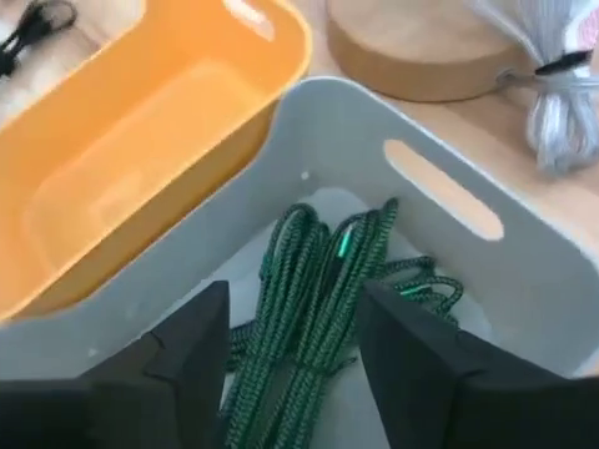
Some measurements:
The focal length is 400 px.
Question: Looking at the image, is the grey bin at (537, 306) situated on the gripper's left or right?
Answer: That's right.

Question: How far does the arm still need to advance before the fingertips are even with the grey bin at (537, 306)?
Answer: That'd be 24 mm.

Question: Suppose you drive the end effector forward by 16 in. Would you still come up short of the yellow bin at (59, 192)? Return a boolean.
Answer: false

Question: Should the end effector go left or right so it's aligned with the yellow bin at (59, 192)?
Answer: The answer is left.

